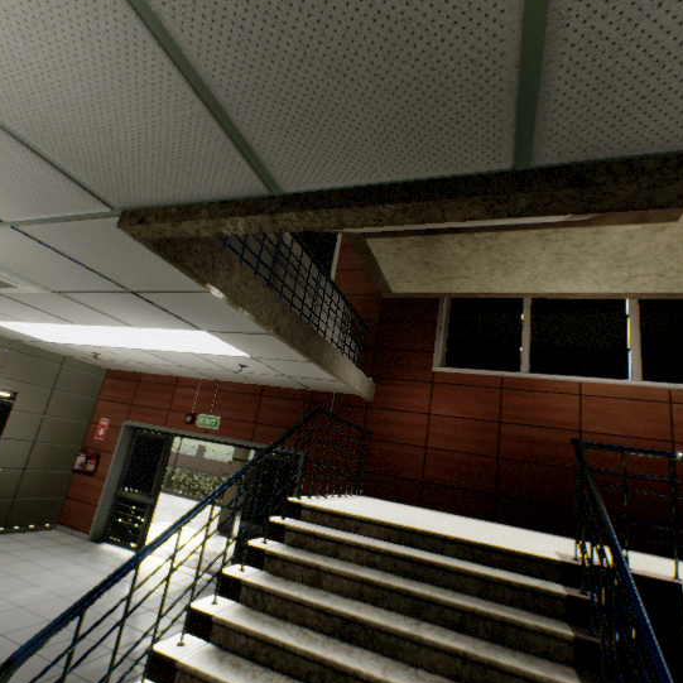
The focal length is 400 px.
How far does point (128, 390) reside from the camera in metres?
8.42

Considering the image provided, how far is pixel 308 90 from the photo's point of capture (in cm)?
128

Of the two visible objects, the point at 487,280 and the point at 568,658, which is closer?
the point at 568,658

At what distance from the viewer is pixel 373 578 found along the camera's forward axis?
3.03 meters

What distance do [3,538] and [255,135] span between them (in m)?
8.67

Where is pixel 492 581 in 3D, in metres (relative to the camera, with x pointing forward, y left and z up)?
(3.05, -1.13, -1.80)

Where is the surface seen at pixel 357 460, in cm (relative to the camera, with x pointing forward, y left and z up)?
(636, -25, -187)

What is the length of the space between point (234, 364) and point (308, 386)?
140cm

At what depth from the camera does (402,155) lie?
4.88ft

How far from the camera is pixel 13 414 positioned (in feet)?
23.3

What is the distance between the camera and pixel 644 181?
4.35ft

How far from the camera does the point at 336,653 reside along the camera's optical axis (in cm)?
252

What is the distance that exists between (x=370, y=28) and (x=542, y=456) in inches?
226

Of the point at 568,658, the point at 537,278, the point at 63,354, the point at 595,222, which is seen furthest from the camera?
the point at 63,354

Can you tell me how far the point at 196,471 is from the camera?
3218 cm

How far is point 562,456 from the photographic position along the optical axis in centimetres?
548

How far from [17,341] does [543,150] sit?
867 cm

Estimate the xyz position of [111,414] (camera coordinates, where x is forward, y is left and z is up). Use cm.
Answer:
(836, 482, -153)

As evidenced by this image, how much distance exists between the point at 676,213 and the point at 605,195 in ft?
12.0

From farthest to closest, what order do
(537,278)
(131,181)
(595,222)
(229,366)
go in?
(229,366) > (537,278) > (595,222) > (131,181)

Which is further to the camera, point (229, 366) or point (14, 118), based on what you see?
point (229, 366)

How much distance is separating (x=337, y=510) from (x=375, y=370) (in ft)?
10.4

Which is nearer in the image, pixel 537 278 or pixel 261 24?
pixel 261 24
